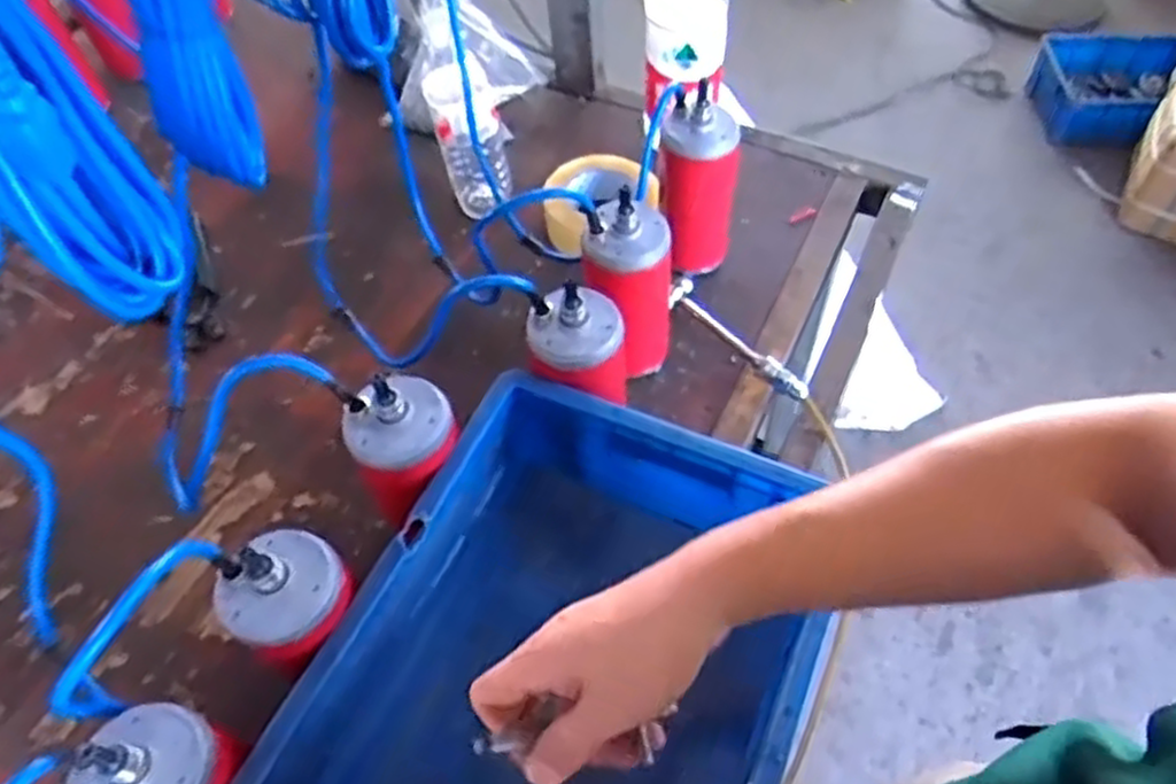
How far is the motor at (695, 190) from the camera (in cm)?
83.7
